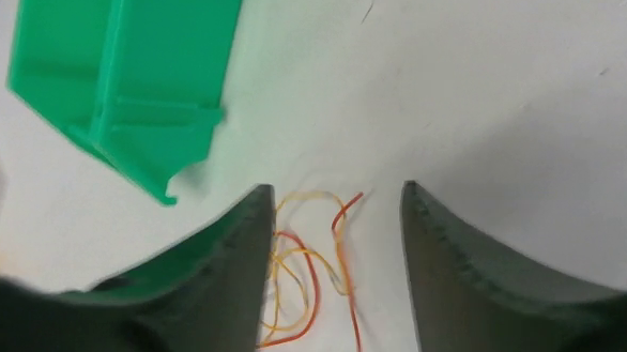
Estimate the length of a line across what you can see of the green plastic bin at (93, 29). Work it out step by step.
True span ≈ 13.3 cm
Edges: (19, 19), (229, 49)
Apparent span = √((229 - 19)² + (49 - 19)²) = 212 px
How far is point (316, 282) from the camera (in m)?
0.248
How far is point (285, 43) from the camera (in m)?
0.266
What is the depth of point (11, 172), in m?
0.474
